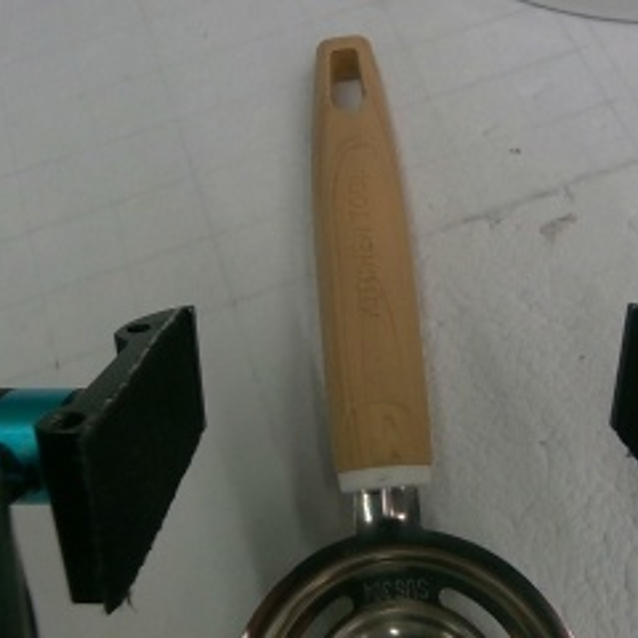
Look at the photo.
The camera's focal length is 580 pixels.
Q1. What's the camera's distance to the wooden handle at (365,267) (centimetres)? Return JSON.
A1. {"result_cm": 13}

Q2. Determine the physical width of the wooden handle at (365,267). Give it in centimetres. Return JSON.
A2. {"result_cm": 2}

